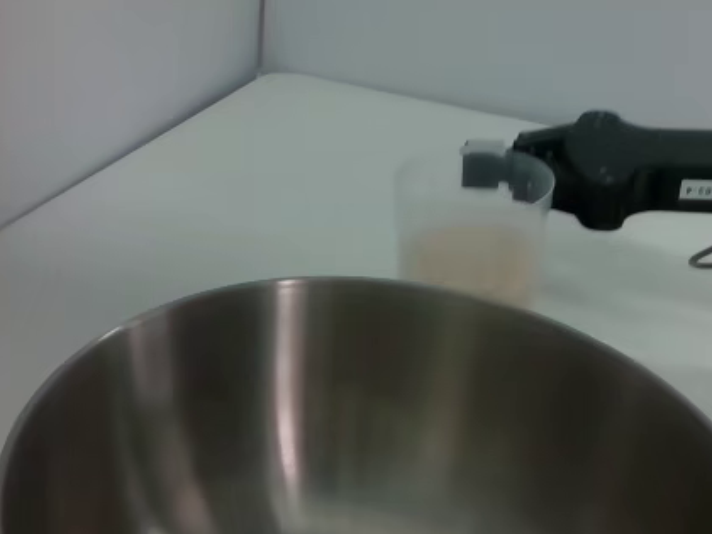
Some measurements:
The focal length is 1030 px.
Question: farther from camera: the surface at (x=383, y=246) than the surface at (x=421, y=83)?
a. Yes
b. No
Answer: b

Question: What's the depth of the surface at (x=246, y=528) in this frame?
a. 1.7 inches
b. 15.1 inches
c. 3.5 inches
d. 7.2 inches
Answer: b

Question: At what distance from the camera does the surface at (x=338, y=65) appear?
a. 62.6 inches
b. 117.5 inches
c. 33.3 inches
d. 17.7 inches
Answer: c

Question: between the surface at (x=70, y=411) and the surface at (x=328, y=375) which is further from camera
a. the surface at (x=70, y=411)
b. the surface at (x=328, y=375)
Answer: b

